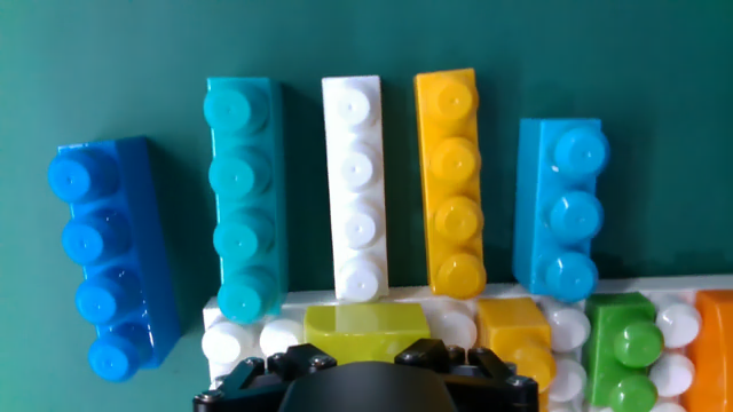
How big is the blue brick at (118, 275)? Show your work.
Actual span ≈ 12.0 cm
Edge pixels: (94, 143), (136, 372)
Apparent span = sqrt((136 - 94)^2 + (372 - 143)^2) = 233 px
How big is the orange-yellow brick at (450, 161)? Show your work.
Actual span ≈ 12.1 cm
Edge pixels: (445, 71), (460, 297)
Apparent span = sqrt((460 - 445)^2 + (297 - 71)^2) = 226 px
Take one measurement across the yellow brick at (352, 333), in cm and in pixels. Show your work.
Actual span ≈ 5.1 cm
Edge pixels: (305, 336), (428, 329)
Apparent span = sqrt((428 - 305)^2 + (336 - 329)^2) = 123 px
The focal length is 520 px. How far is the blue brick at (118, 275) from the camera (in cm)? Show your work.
Depth = focal length * actual span / apparent span = 520 * 12.0 / 233 = 26.8 cm
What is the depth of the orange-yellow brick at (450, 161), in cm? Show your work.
Depth = focal length * actual span / apparent span = 520 * 12.1 / 226 = 27.8 cm
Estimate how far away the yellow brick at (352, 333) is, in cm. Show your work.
Depth = focal length * actual span / apparent span = 520 * 5.1 / 123 = 21.6 cm
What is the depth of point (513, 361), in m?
0.263
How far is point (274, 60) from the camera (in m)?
0.298
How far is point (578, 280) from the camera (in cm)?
26.3
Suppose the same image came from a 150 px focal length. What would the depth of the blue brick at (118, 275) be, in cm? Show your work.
Depth = focal length * actual span / apparent span = 150 * 12.0 / 233 = 7.7 cm
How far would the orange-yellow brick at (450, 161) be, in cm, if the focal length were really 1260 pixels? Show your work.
Depth = focal length * actual span / apparent span = 1260 * 12.1 / 226 = 67.5 cm
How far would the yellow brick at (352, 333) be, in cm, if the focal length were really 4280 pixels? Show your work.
Depth = focal length * actual span / apparent span = 4280 * 5.1 / 123 = 177.5 cm
